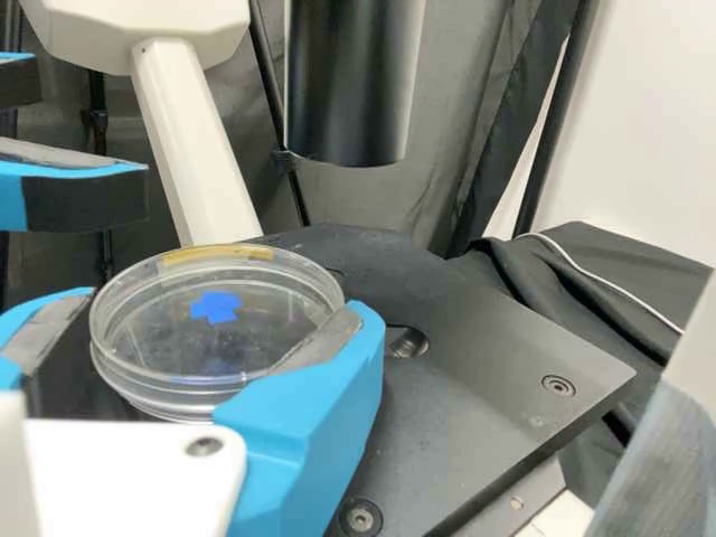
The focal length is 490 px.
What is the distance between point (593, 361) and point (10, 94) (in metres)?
0.371

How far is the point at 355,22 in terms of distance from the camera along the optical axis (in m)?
0.155

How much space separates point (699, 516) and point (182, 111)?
0.315 metres

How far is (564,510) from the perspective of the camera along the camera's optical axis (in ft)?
0.541

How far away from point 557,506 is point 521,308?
0.104 m

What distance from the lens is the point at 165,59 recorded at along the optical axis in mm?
314

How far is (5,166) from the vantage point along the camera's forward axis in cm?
20.0

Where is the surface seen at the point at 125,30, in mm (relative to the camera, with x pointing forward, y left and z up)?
(304, 146, 147)

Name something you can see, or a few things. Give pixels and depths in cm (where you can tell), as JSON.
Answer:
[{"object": "petri dish", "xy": [157, 335]}, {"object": "dark microscope stage", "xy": [493, 358], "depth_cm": 21.5}, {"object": "black cylinder", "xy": [352, 91], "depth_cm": 16.3}]

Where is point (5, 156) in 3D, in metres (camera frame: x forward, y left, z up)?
(0.207, 0.150, 0.047)

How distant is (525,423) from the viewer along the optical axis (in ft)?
0.602

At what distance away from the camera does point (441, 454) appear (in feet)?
0.564

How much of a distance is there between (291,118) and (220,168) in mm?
145

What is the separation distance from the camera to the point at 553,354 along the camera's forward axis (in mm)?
220

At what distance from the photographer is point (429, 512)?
0.154 m

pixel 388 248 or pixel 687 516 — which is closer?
pixel 687 516

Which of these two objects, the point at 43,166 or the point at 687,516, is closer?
the point at 687,516

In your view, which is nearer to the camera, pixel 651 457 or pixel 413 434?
pixel 651 457
